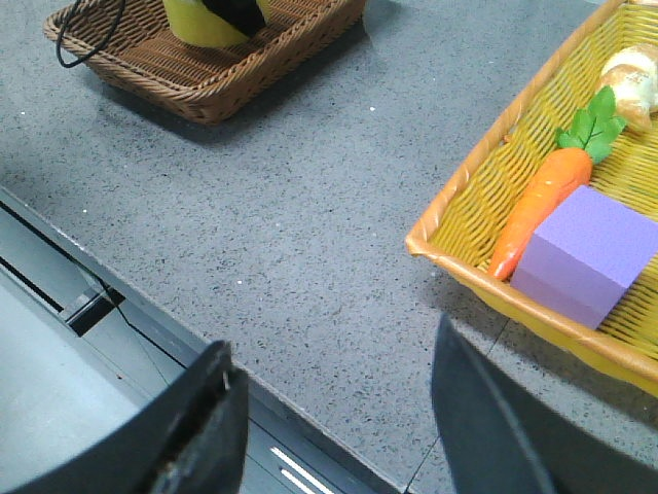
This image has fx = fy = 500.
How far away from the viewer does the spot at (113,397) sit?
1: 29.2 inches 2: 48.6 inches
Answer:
2
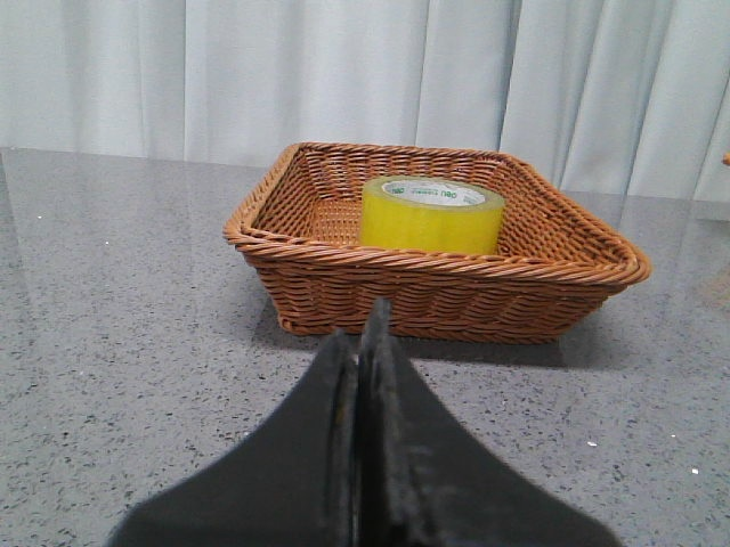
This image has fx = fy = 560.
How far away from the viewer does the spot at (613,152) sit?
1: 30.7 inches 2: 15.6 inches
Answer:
1
